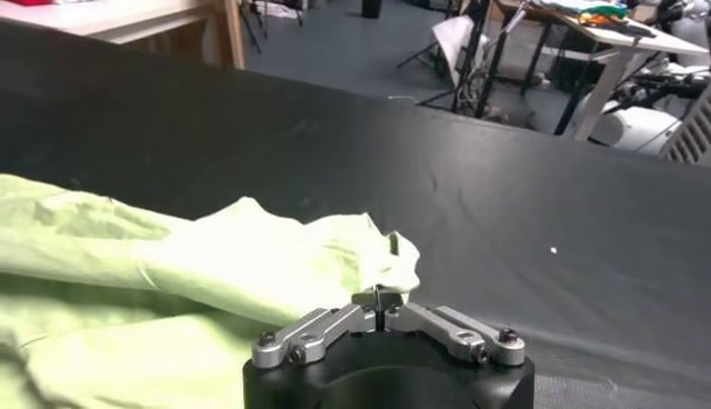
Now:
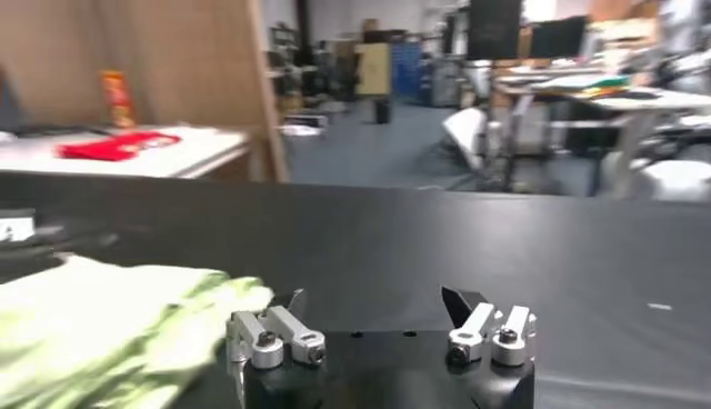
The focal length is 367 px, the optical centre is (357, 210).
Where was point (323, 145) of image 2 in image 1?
[300, 31]
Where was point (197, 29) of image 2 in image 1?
out of view
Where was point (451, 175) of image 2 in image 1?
[428, 88]
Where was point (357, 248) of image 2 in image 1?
[279, 149]
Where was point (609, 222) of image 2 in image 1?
[547, 161]
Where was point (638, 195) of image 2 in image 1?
[601, 139]
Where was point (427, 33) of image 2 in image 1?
out of view
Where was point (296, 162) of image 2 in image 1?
[265, 47]
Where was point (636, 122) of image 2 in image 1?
[621, 61]
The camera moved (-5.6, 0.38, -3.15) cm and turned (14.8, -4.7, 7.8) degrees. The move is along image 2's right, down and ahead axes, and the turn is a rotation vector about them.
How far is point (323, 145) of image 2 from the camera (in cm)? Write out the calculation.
Same point in image 1: (300, 31)
Lens distortion: small
Corrected for the turn = (300, 31) rotated by (-14.8, 4.7, -7.8) degrees = (319, 145)
Parallax in x = 319 − 323 = -4 px, too small to triangulate
Depth ≈ 429.7 cm
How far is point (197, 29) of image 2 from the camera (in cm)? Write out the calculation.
Same point in image 1: out of view, so can't triangulate
Depth ≈ 142.0 cm
